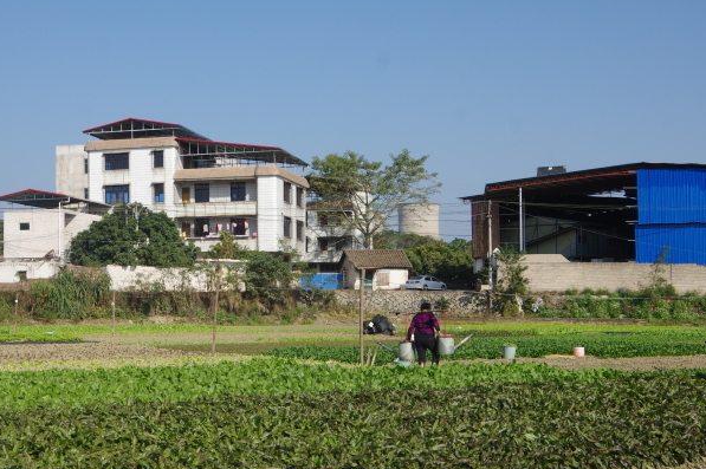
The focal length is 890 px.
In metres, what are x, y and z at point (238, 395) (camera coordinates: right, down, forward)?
(-1.52, 2.14, 11.63)

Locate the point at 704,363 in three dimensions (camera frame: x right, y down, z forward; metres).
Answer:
(8.24, 3.08, 21.83)

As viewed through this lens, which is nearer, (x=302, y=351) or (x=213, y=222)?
(x=302, y=351)

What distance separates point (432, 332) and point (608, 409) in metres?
7.38

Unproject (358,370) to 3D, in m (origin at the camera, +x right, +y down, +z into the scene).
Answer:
(0.10, 2.47, 16.08)

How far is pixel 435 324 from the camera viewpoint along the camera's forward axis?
18.6m

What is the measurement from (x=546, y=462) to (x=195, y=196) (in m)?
51.6

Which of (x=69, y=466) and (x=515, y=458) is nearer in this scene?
(x=69, y=466)

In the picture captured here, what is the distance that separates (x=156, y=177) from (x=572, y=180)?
27.1 m

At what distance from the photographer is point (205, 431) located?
8.14 m

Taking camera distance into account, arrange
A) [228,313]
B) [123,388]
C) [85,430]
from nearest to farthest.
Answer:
[85,430]
[123,388]
[228,313]

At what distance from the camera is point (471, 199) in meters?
50.7

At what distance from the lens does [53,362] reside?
20759 mm

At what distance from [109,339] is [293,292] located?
16.2m

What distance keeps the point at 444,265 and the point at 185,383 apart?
50.5 metres

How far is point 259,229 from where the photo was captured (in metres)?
56.8

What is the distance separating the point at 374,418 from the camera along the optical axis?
9230 millimetres

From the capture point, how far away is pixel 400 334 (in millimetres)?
32599

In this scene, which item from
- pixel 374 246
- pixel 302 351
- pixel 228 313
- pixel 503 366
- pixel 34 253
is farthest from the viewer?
pixel 374 246

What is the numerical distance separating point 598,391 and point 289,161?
168ft

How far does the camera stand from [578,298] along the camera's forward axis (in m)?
43.5

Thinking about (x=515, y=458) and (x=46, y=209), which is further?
(x=46, y=209)

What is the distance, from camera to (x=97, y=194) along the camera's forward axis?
58.8 m
